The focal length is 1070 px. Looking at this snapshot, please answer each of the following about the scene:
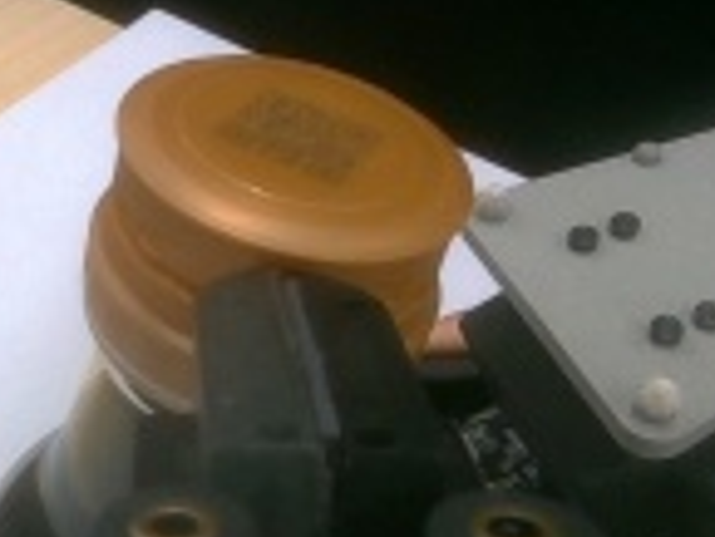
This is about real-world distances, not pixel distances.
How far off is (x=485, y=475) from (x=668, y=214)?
0.195 feet

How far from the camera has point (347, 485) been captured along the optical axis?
8.0 centimetres

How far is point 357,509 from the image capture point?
0.263 ft

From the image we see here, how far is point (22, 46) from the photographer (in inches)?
22.42

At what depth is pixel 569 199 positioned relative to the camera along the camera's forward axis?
18.0 centimetres

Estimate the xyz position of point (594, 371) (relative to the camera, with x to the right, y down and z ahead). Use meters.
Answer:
(0.033, 0.015, 0.162)

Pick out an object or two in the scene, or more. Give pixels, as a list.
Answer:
- cap (283, 169)

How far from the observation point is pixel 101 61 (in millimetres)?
542

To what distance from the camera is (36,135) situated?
0.484 meters

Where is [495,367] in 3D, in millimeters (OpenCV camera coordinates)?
(25, 19, 211)

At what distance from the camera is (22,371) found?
0.381m

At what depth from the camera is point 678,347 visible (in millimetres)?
165
